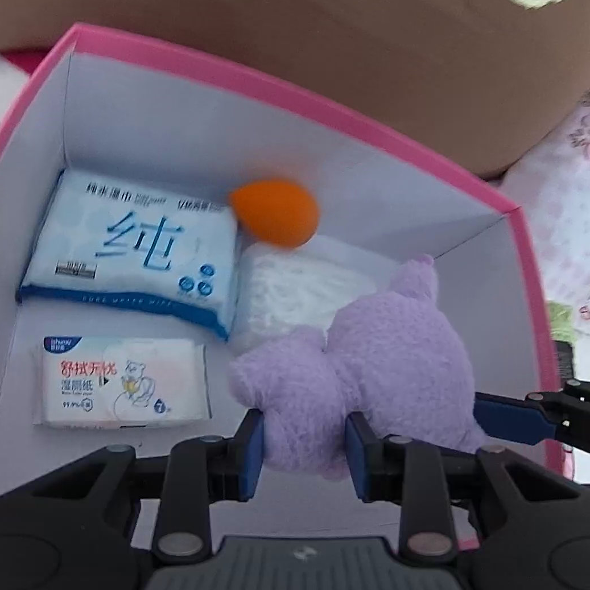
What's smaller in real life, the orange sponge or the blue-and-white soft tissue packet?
The orange sponge
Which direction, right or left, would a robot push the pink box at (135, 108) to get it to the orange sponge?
Right
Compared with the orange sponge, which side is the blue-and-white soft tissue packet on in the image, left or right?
Left
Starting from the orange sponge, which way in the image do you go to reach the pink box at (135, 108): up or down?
Up
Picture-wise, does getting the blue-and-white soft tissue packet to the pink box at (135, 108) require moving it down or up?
Up
